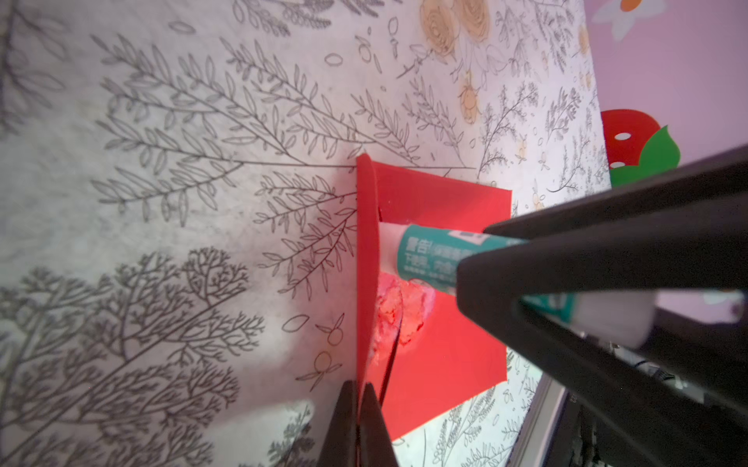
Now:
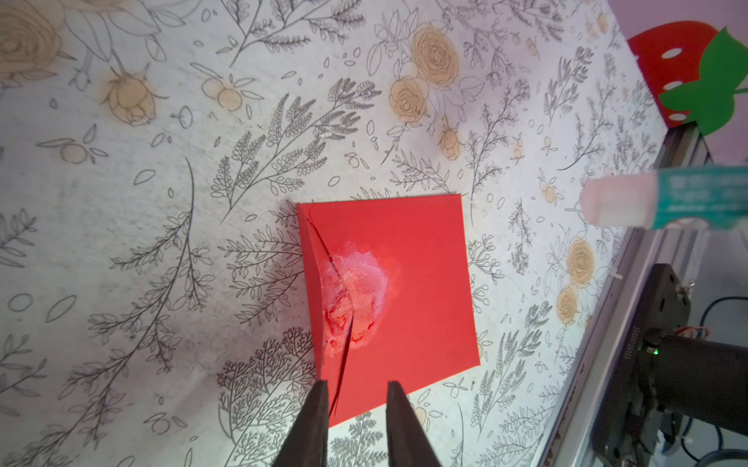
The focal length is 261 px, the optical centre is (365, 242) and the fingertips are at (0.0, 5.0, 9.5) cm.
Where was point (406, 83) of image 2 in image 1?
[440, 7]
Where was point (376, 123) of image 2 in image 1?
[401, 25]
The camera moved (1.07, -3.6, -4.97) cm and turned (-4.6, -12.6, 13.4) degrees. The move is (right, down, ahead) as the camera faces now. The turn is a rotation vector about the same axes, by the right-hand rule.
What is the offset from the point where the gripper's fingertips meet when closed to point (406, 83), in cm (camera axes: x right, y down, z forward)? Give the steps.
Same point in image 1: (440, 7)
Lens distortion: small
Without the rotation = (440, 7) rotated by (4.6, 12.6, -13.4) degrees = (445, -74)
Parallax in y = -74 − 83 = -157 px
Pixels from centre = -74 − 242 = -316 px
Depth = (focal length × move down − pixels from centre × move ahead) / parallax = (261 × (-3.6) − (-316) × (-4.97)) / (-157) = (-939.6 − 1570.52) / (-157) = -2510.12 / (-157) = 16.0 cm
Right of the camera ≈ 2.5 cm
Down from the camera ≈ -9.1 cm
Offset = (right, down, depth) − fingertips = (2.5, -9.1, 16.0) − (0.0, 5.0, 9.5) = (2.5, -14.1, 6.5) cm
Is that point where the fingertips would close? no
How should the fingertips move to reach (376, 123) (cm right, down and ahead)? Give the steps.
Same point in image 1: (401, 25)
Lens distortion: small
Without the rotation = (401, 25) rotated by (4.6, 12.6, -13.4) degrees = (406, -32)
Parallax in y = -32 − 123 = -155 px
Pixels from centre = -32 − 242 = -274 px
Depth = (focal length × move down − pixels from centre × move ahead) / parallax = (261 × (-3.6) − (-274) × (-4.97)) / (-155) = (-939.6 − 1361.78) / (-155) = -2301.38 / (-155) = 14.8 cm
Right of the camera ≈ 0.6 cm
Down from the camera ≈ -6.3 cm
Offset = (right, down, depth) − fingertips = (0.6, -6.3, 14.8) − (0.0, 5.0, 9.5) = (0.6, -11.3, 5.3) cm
Is that point where the fingertips would close? no
